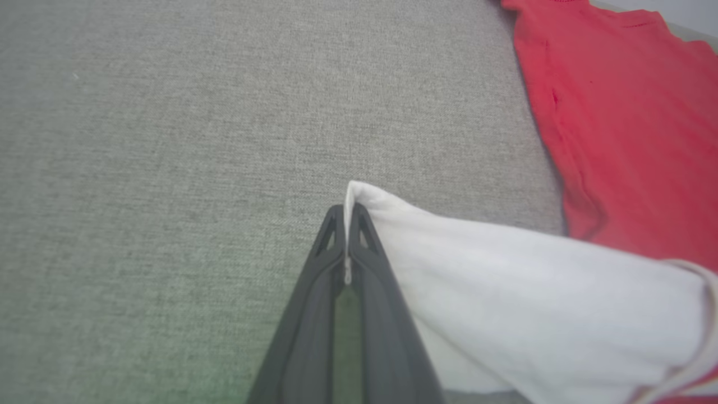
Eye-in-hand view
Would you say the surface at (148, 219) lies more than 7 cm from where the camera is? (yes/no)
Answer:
Yes
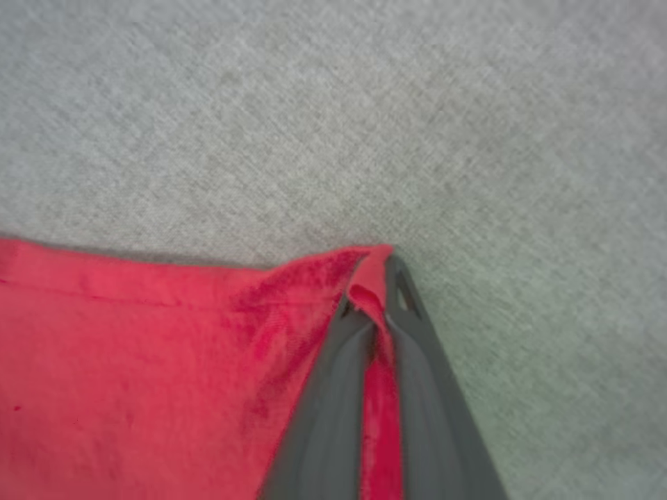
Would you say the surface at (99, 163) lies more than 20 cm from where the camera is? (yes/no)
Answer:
No
